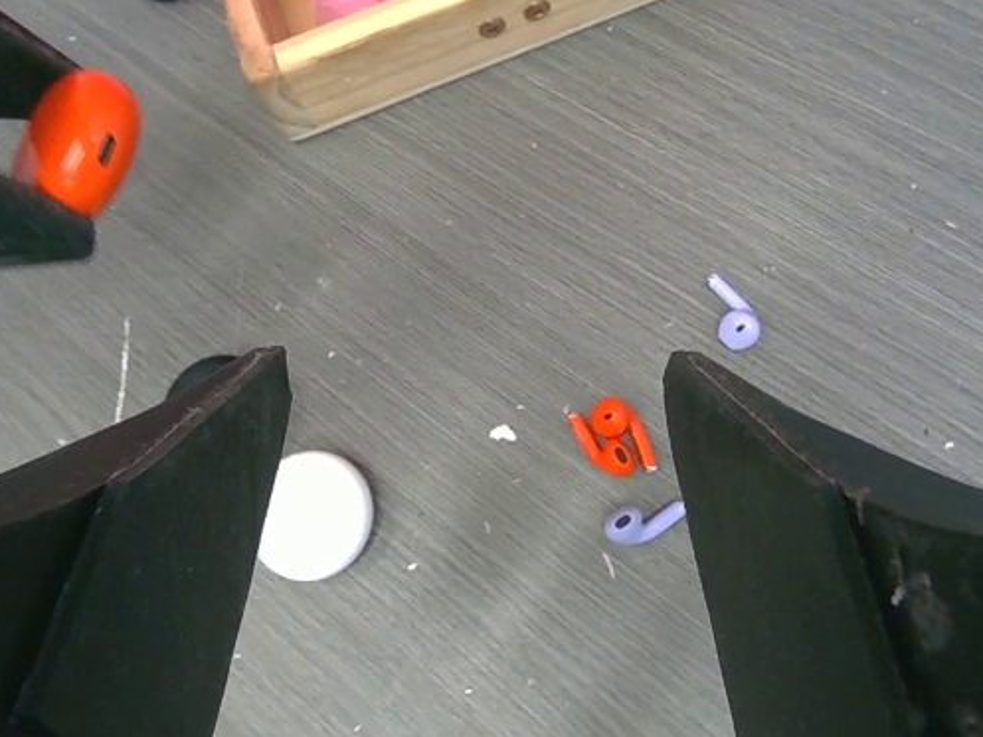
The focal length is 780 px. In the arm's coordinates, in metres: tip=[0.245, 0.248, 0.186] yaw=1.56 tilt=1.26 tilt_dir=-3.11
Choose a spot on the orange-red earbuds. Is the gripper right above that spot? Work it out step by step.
Orange-red earbuds: pixel (610, 435)
Going straight down, the gripper lands at: (539, 478)
Offset right in the picture ≈ 0.029 m
Offset up in the picture ≈ 0.015 m
Picture right, in the arm's axes = (cos(yaw), sin(yaw)) = (cos(1.56), sin(1.56)) = (0.011, 1.000)
Picture up, in the arm's axes = (-sin(yaw), cos(yaw)) = (-1.000, 0.011)
Move = offset right · picture right + offset up · picture up = 0.029 · (0.011, 1.000) + 0.015 · (-1.000, 0.011) = (-0.015, 0.029) m
New position = tip + move = (0.245, 0.248) + (-0.015, 0.029) = (0.230, 0.277) m
Length of the move = √((-0.015)² + 0.029²) = 0.033 m
Lined up (within 0.02 m)? 0.033 ≥ 0.02, so no
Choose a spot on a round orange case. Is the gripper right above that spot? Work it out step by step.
Round orange case: pixel (78, 143)
Going straight down, the gripper lands at: (539, 478)
Offset right in the picture ≈ -0.110 m
Offset up in the picture ≈ 0.070 m
Picture right, in the arm's axes = (cos(yaw), sin(yaw)) = (cos(1.56), sin(1.56)) = (0.011, 1.000)
Picture up, in the arm's axes = (-sin(yaw), cos(yaw)) = (-1.000, 0.011)
Move = offset right · picture right + offset up · picture up = -0.110 · (0.011, 1.000) + 0.070 · (-1.000, 0.011) = (-0.071, -0.109) m
New position = tip + move = (0.245, 0.248) + (-0.071, -0.109) = (0.174, 0.139) m
Length of the move = √((-0.071)² + (-0.109)²) = 0.130 m
Lined up (within 0.02 m)? 0.130 ≥ 0.02, so no
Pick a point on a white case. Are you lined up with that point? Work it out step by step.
White case: pixel (317, 512)
Going straight down, the gripper lands at: (539, 478)
Offset right in the picture ≈ -0.086 m
Offset up in the picture ≈ -0.013 m
Picture right, in the arm's axes = (cos(yaw), sin(yaw)) = (cos(1.56), sin(1.56)) = (0.011, 1.000)
Picture up, in the arm's axes = (-sin(yaw), cos(yaw)) = (-1.000, 0.011)
Move = offset right · picture right + offset up · picture up = -0.086 · (0.011, 1.000) + (-0.013) · (-1.000, 0.011) = (0.012, -0.086) m
New position = tip + move = (0.245, 0.248) + (0.012, -0.086) = (0.257, 0.162) m
Length of the move = √(0.012² + (-0.086)²) = 0.087 m
Lined up (within 0.02 m)? 0.087 ≥ 0.02, so no
